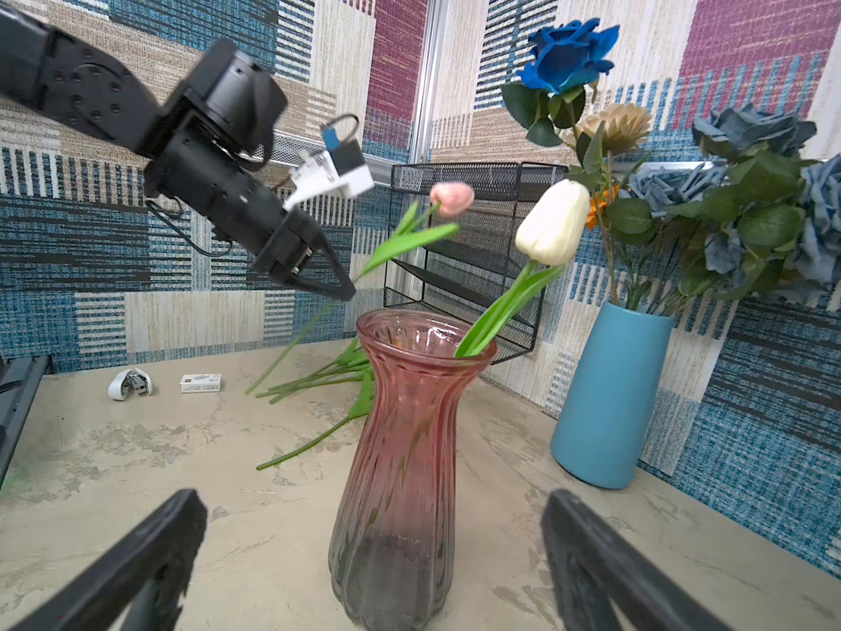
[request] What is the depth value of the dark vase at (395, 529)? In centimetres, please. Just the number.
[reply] 25.3
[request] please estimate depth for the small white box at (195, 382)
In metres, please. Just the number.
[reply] 0.562
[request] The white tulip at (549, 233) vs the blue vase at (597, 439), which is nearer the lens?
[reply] white tulip
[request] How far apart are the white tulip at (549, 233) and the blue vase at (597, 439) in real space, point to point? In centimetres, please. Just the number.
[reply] 36.0
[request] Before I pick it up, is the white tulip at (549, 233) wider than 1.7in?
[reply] No
